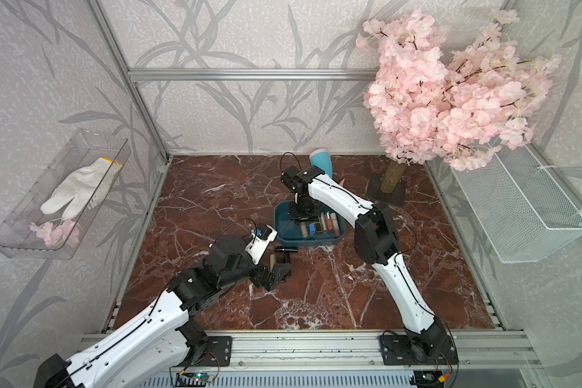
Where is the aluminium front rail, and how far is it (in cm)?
(320, 352), 76.2 cm
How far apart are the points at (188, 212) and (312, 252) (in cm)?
48.9
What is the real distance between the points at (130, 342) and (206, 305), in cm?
14.0
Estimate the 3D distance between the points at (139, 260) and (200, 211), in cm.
25.7
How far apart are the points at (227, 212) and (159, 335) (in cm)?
56.9
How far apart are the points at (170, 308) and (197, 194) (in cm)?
63.0
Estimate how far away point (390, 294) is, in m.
0.68
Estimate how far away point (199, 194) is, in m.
1.10
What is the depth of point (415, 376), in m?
0.72
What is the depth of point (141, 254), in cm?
93.9
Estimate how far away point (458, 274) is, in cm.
89.2
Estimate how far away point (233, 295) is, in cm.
85.1
